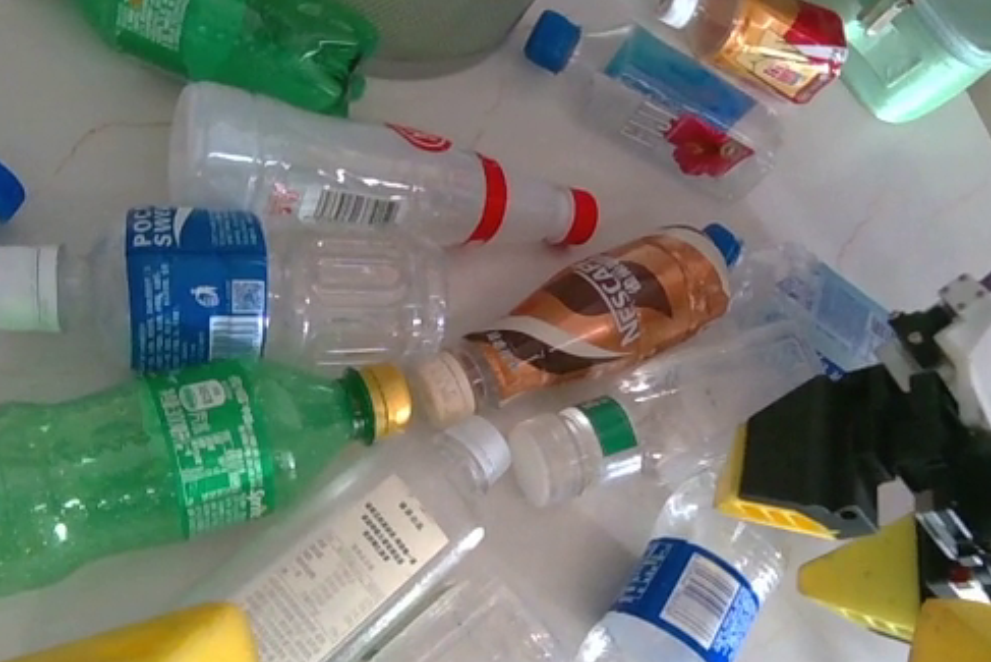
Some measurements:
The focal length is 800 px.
Question: If you're looking at the blue cap at [552, 41] in the image and want to look at the green bottle at [176, 1] next, which way do you shift your gaze, right or left?
Answer: left

Question: Which sideways error, right or left from the camera's view, does the green label at [204, 406] have when the gripper is the reference?
Answer: left

Question: If someone looks at this photo as it is, which side, right or left, should they search for the green label at [204, 406]?
Answer: left

Question: If you rotated this photo by 180 degrees, would the green label at [204, 406] be the higher of the two, compared with the blue cap at [552, 41]?
Answer: yes

Question: Would the green label at [204, 406] need a longer hook than the blue cap at [552, 41] to pull it in to the camera?
Answer: no

Question: Using column numbers that increase to the right, is the column of the blue cap at [552, 41] the bigger number compared with the green bottle at [176, 1]?
Answer: yes

